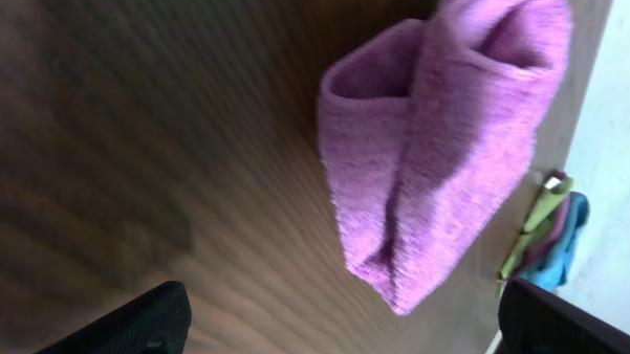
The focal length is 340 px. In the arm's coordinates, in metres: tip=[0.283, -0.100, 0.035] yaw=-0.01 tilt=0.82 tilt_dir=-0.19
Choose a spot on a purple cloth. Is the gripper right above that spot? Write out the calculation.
Purple cloth: pixel (436, 96)
Going straight down, the gripper lands at: (241, 219)
Gap right in the picture ~ 0.053 m
Gap up in the picture ~ 0.043 m
Picture right, in the arm's axes = (cos(yaw), sin(yaw)) = (cos(-0.01), sin(-0.01)) = (1.000, -0.010)
Picture up, in the arm's axes = (-sin(yaw), cos(yaw)) = (0.010, 1.000)
Move = gap right * picture right + gap up * picture up = 0.053 * (1.000, -0.010) + 0.043 * (0.010, 1.000) = (0.053, 0.042) m
New position = tip + move = (0.283, -0.100) + (0.053, 0.042) = (0.336, -0.058) m
Length of the move = sqrt(0.053**2 + 0.042**2) = 0.068 m
Lined up (within 0.02 m)? 0.068 >= 0.02, so no
